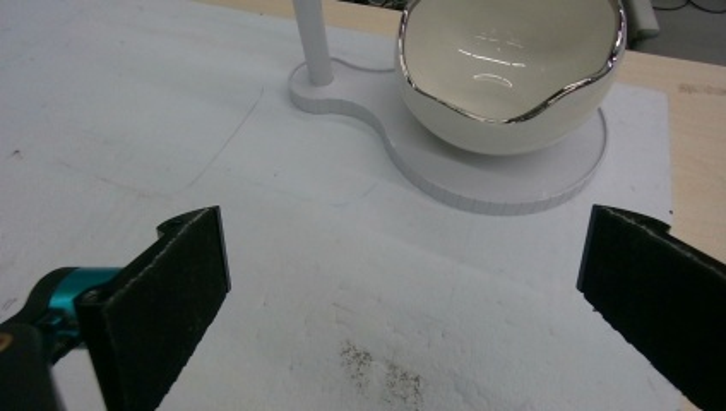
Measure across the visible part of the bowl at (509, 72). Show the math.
Actual span ~ 11.7 cm
Edge pixels: (401, 77), (613, 77)
Span in pixels = 613 - 401 = 212 px
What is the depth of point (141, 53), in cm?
38.1
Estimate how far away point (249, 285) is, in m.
0.237
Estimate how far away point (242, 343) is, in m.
0.218
